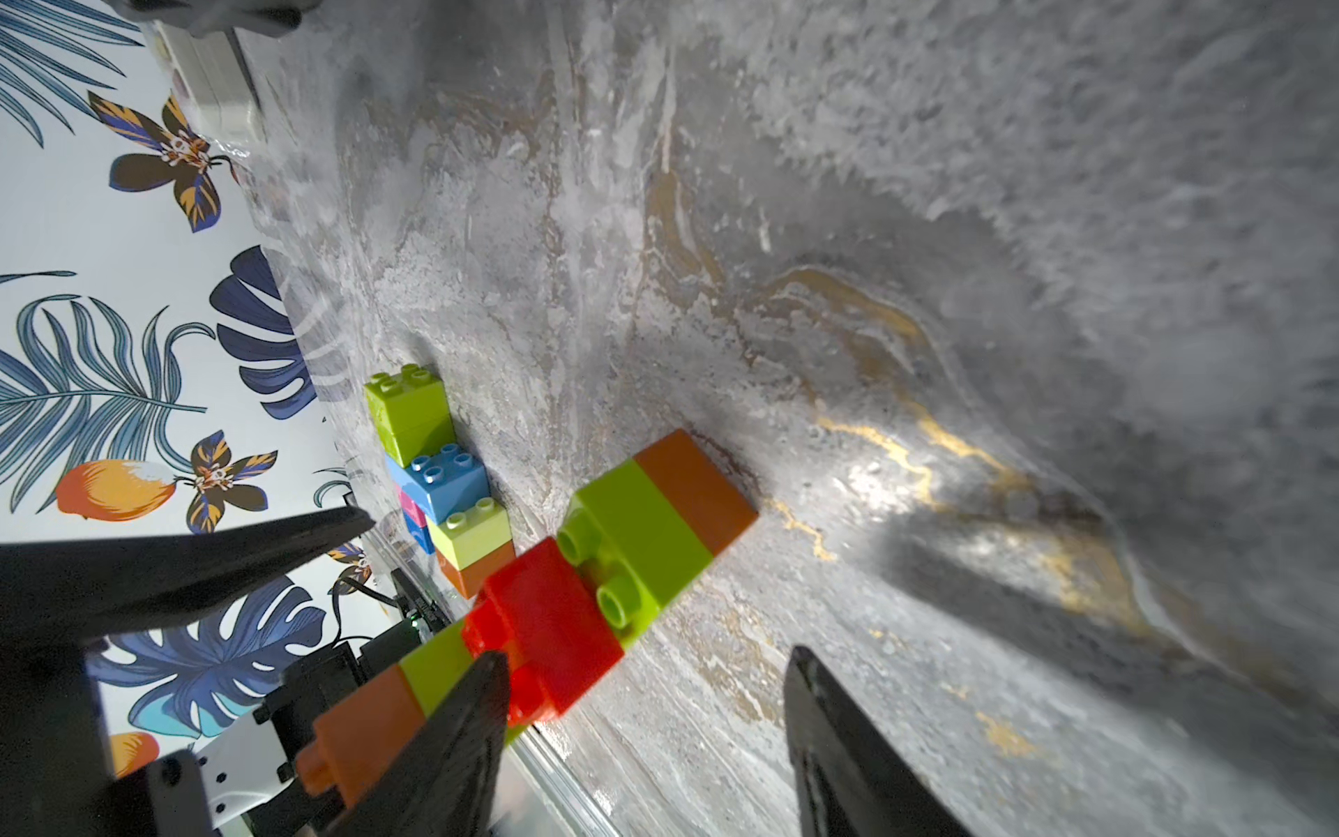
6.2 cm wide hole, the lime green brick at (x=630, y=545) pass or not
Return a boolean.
true

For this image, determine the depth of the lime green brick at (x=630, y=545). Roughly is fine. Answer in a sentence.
Relative to the camera, the lime green brick at (x=630, y=545) sits at a depth of 10 cm.

